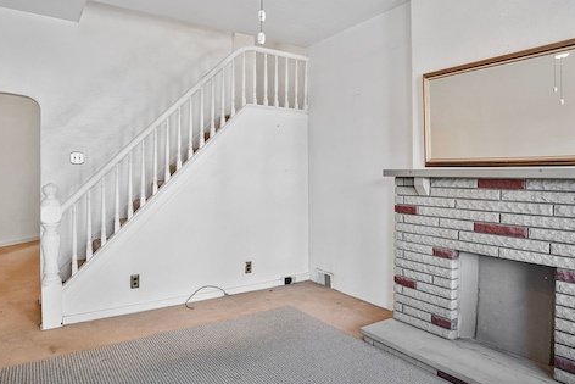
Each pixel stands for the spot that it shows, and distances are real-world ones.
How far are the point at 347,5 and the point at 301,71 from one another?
154 centimetres

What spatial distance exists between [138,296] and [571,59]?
379 centimetres

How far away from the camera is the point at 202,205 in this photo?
413cm

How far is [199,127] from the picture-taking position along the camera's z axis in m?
4.96

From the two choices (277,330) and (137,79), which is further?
(137,79)

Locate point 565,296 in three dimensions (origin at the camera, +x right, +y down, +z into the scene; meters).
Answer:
(1.54, 0.58, 2.16)

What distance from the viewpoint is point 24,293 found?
4351 mm

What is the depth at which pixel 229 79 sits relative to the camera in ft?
16.3

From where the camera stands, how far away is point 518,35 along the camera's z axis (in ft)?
7.98

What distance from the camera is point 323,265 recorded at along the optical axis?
4.57 metres

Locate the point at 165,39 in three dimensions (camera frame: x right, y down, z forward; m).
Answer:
(-1.37, -1.72, 4.64)

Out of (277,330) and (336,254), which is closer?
(277,330)

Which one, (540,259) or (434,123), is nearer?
(540,259)

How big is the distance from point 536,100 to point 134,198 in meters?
3.89

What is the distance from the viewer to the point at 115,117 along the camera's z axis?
14.5ft

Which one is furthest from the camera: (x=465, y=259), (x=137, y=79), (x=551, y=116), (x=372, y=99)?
(x=137, y=79)

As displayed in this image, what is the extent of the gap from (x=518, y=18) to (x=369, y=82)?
1.56 m

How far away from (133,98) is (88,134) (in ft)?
2.00

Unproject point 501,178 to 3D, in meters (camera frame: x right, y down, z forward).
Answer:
(1.33, -0.08, 2.44)

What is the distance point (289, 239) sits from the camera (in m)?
4.69

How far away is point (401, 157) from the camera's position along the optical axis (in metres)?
3.54

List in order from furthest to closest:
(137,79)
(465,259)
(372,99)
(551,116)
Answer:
1. (137,79)
2. (372,99)
3. (465,259)
4. (551,116)

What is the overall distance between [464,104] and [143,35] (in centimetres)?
348
